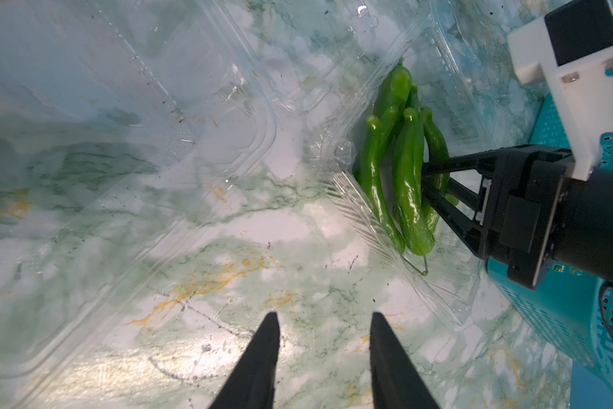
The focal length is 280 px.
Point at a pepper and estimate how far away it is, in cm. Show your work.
Pixel: (420, 241)
Opposite edges: (403, 111), (418, 255)
Span in pixels = √((418 − 403)² + (255 − 111)²) = 145 px
Real span ≈ 10.9 cm
Depth = focal length × real span / span in pixels = 280 × 10.9 / 145 = 21.0 cm
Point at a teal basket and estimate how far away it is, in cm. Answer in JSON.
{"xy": [558, 308], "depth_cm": 24.9}
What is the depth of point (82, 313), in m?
0.14
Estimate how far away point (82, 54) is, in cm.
13.2
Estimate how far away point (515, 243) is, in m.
0.15
